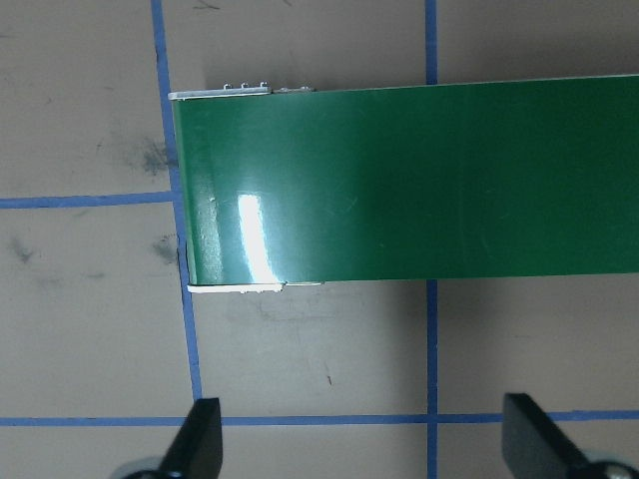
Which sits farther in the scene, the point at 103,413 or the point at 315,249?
the point at 103,413

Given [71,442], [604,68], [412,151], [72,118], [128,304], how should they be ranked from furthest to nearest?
[71,442] > [128,304] > [72,118] > [604,68] > [412,151]

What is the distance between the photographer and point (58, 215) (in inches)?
17.90

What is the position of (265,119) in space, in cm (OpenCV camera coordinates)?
(-4.6, -9.4, 36.2)

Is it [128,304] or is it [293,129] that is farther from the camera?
[128,304]

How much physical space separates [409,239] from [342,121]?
0.108m

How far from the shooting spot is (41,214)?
17.93 inches

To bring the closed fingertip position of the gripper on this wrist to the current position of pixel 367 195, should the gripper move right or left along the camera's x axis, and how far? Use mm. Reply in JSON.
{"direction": "right", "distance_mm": 23}

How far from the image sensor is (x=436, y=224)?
37.0cm

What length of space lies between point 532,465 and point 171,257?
392mm

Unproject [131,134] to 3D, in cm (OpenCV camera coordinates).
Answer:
(-18.2, -9.9, 43.6)

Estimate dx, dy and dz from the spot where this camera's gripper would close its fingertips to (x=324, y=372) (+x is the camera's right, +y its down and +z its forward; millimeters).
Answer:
(-11, 78, 308)

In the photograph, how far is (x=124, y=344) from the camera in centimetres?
47.5

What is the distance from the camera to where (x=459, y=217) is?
1.209ft

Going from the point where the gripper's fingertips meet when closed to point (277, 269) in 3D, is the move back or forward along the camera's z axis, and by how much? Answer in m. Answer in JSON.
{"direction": "forward", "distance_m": 0.221}

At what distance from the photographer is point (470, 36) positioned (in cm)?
40.4

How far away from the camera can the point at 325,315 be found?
45.7 cm

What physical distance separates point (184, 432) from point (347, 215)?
26.6 centimetres

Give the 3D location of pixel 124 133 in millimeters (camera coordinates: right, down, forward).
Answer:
(-189, -100, 436)

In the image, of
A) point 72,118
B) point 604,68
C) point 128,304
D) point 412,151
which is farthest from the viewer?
point 128,304

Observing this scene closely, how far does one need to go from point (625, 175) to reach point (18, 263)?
560mm

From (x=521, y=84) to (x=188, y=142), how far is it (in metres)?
0.262

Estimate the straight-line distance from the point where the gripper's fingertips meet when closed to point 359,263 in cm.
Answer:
22.1

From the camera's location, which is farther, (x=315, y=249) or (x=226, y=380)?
(x=226, y=380)

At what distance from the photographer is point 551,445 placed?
0.114m

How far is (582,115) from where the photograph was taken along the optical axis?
0.352 metres

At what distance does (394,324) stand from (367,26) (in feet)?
0.912
